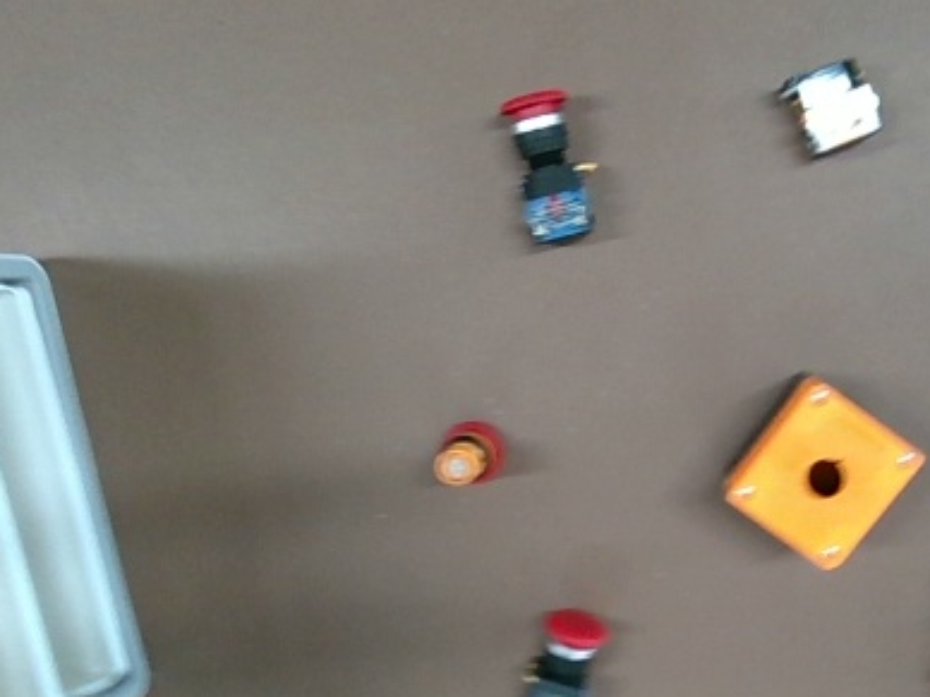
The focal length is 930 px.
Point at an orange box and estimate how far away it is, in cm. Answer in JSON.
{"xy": [825, 468], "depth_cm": 50.3}
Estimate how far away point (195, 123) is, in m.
0.53
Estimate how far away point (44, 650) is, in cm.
52.8
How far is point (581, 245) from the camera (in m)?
0.54
